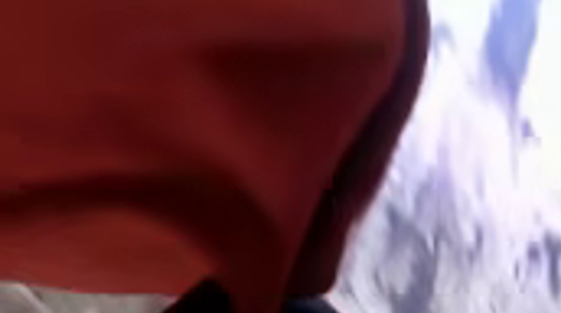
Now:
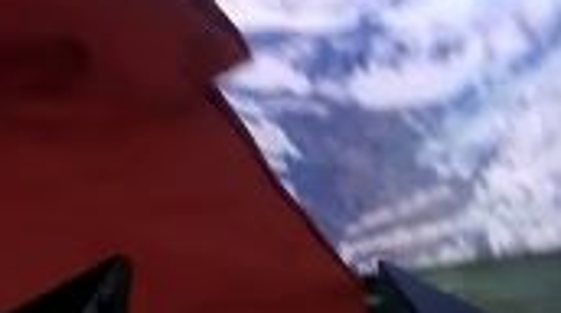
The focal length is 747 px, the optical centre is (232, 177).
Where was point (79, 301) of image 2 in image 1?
on the gripper
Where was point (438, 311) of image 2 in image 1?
on the gripper
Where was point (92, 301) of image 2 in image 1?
on the gripper
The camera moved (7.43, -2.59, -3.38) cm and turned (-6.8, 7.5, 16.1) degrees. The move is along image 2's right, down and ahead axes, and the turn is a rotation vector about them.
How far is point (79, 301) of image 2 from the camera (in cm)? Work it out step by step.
In image 1: it moves with the camera, so can't triangulate
Estimated depth ≈ 13.5 cm
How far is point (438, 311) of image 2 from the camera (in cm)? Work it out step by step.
In image 1: it moves with the camera, so can't triangulate
Estimated depth ≈ 13.6 cm
